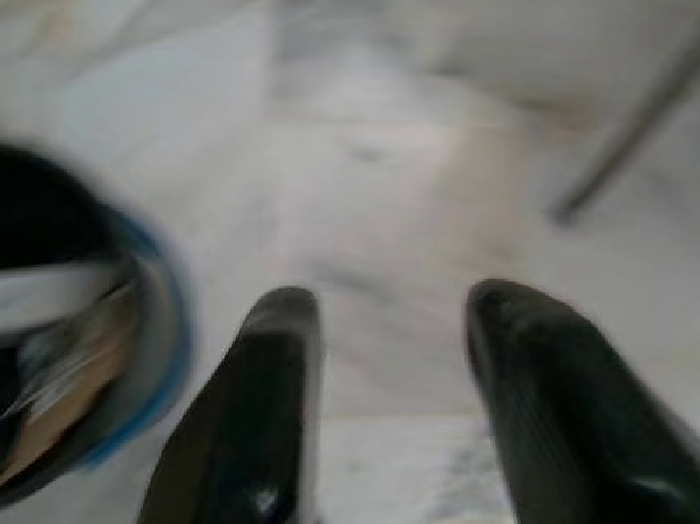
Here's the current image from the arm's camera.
Q1. Depth of point (23, 81) from the viewer? Use cm. Number only.
A1. 81.4

Q2. I'd like to know which is nearer the camera: point (92, 45) or point (45, 411).
A2. point (45, 411)

Q3. Find the difference in distance from the camera, point (482, 125) versus the bin located at (13, 322). Use cm. Number only.
A3. 33.1

Q4. Is the separation between point (598, 98) and the camera under 46 cm? Answer yes or no.
A4. no

Q5. is point (27, 355) closer than 100 cm to the camera
Answer yes or no.
A5. yes

Q6. How far away from the viewer does point (383, 498) sit? Use cm. Number only.
A6. 63.7

